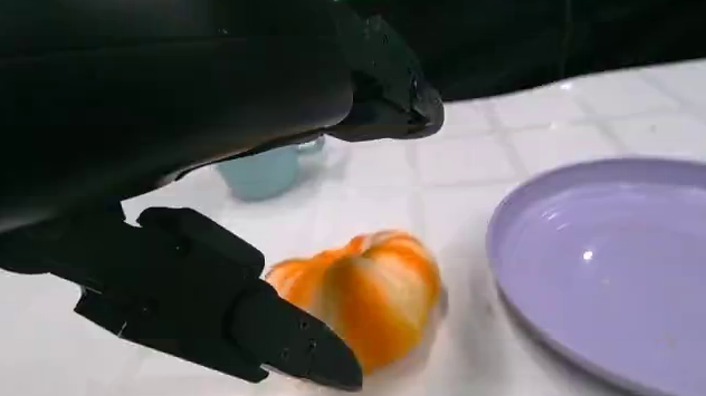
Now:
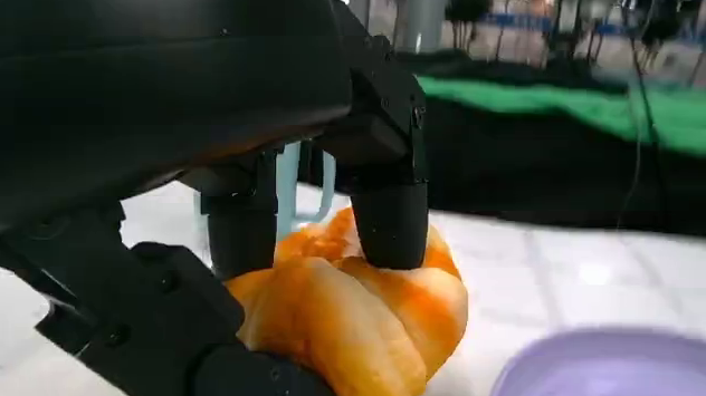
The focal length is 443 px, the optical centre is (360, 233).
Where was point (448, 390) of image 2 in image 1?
[457, 249]
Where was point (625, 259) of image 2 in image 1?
[568, 104]
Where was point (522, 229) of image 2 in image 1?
[479, 104]
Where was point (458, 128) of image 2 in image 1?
[400, 17]
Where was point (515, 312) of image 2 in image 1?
[490, 177]
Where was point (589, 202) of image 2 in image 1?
[532, 54]
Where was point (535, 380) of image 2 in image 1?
[514, 224]
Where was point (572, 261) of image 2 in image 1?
[526, 119]
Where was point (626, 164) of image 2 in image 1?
[557, 9]
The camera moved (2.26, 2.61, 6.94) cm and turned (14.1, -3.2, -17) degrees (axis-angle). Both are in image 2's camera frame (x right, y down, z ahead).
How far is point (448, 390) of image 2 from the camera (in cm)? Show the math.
Same point in image 1: (457, 249)
Lens distortion: small
With the camera's turn undone = (457, 249) rotated by (-14.1, 3.2, 17) degrees = (462, 395)
Shift in x = 462 - 448 = 14 px
Pixels from centre = 462 - 360 = 102 px
Depth = (focal length * move right - pixels from centre * move ahead) / shift = (443 * 2.26 - 102 * 6.94) / 14 = (1001.18 - 707.88) / 14 = 293.3 / 14 = 20.9 cm
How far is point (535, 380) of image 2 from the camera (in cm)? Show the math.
Same point in image 1: (514, 224)
Lens distortion: small
With the camera's turn undone = (514, 224) rotated by (-14.1, 3.2, 17) degrees = (528, 387)
Shift in x = 528 - 535 = -7 px, too small to triangulate
Depth by eye: about 19.2 cm
